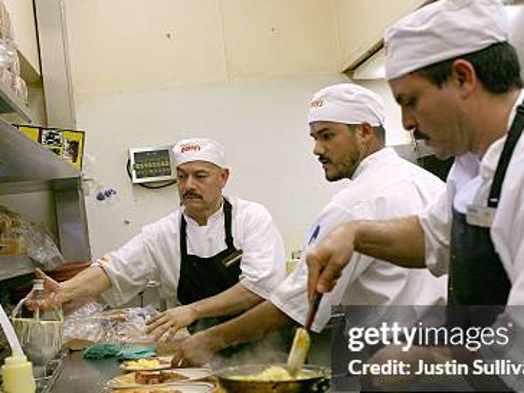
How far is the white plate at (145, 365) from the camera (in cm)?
236.9
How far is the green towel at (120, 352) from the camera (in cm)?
265.7
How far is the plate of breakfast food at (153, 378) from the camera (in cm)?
211.2
